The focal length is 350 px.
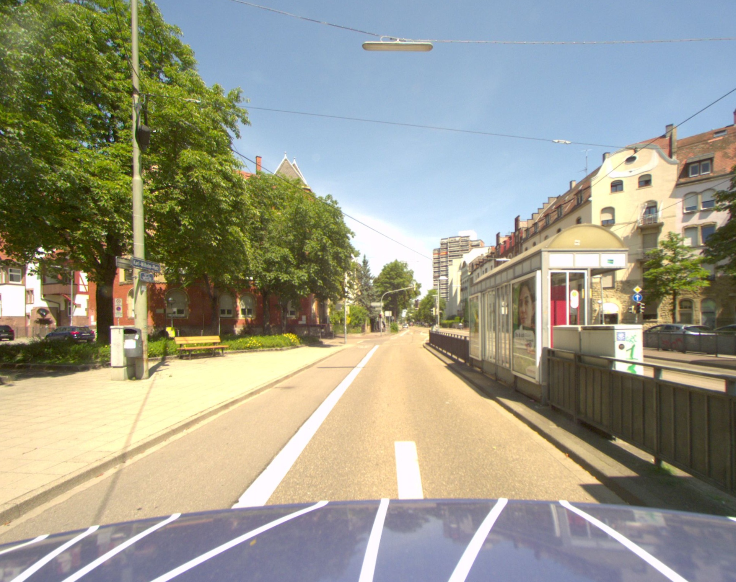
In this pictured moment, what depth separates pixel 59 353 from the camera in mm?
11653

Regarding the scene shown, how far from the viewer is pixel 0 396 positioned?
7.25m

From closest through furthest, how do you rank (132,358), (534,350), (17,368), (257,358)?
(534,350) < (132,358) < (17,368) < (257,358)

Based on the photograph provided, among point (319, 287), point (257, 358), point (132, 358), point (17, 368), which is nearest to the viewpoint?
point (132, 358)

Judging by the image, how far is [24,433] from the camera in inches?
199

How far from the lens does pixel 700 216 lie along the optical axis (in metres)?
32.8

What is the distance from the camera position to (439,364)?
526 inches

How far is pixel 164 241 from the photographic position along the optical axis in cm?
1476

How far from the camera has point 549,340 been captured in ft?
17.7

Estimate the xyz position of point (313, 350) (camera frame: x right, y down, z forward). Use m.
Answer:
(-3.14, 3.52, 20.29)

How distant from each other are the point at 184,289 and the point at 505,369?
32.8m

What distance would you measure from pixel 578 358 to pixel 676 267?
3490cm

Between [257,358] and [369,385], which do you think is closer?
[369,385]

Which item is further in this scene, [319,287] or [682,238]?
[682,238]

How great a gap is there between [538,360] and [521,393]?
1.20 m

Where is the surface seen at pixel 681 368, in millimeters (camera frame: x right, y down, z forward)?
(10704, 2628, 11099)

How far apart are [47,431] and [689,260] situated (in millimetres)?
45900

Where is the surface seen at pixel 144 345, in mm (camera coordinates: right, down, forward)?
(-5542, 1388, 8896)

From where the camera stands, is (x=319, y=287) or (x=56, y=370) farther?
(x=319, y=287)

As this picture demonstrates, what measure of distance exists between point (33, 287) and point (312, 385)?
5169cm

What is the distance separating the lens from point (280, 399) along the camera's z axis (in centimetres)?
779

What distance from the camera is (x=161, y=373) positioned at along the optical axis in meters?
10.7

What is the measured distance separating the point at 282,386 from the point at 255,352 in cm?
775
